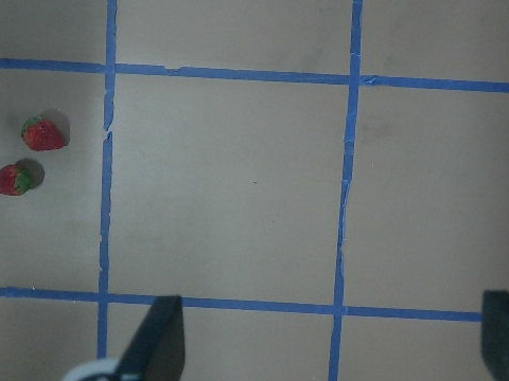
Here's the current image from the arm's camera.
Operator: Compared with the jaws, is the strawberry seen at <41, 137> on the left or the right?
A. right
B. left
Robot: B
Operator: what depth is the strawberry seen at <41, 137> at
A. 471 mm
B. 301 mm
Robot: A
